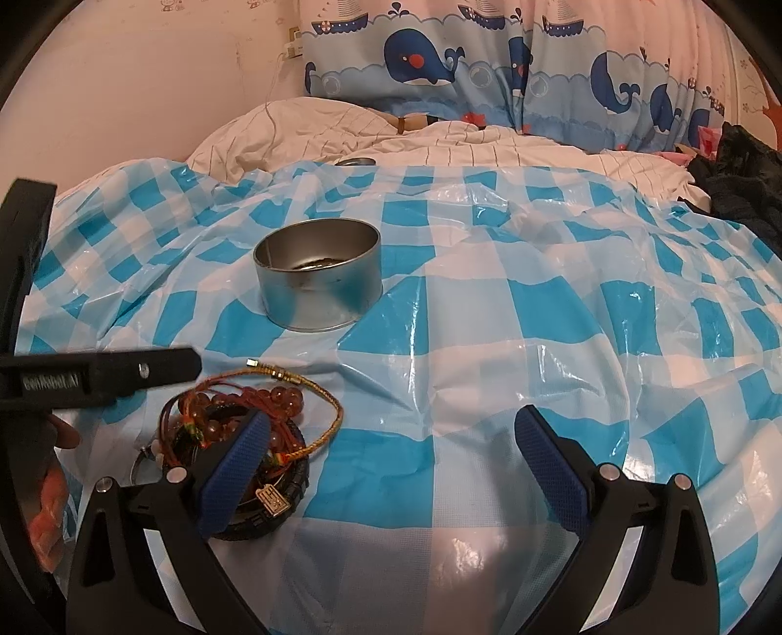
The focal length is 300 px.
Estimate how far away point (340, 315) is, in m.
0.208
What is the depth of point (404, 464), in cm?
13.1
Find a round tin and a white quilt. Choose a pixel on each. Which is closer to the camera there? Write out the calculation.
Round tin: pixel (318, 279), depth ~ 18.5 cm
White quilt: pixel (440, 142), depth ~ 69.6 cm
Comparison: 18.5 < 69.6
Closer to the camera: round tin
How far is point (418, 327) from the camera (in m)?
0.181
